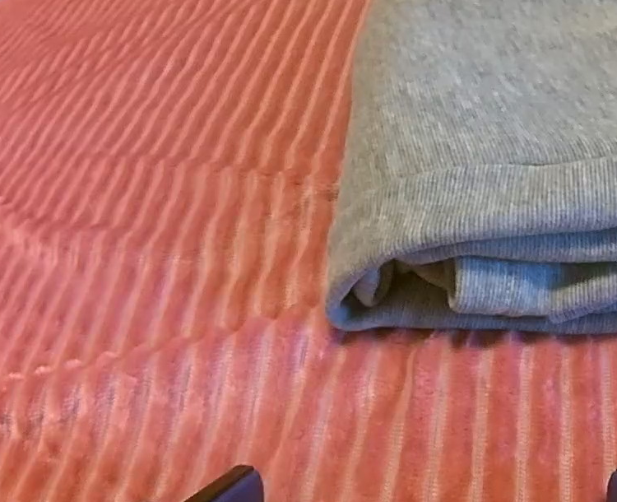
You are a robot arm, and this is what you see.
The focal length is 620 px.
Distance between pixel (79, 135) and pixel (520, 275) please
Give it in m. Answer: 0.270 m.
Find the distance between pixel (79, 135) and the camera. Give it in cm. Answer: 33.5 cm.
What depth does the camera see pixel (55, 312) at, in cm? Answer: 23.6 cm.
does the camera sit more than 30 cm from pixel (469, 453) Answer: Nope.
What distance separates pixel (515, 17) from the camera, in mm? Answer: 222 mm.
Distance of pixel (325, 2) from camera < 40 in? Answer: Yep.
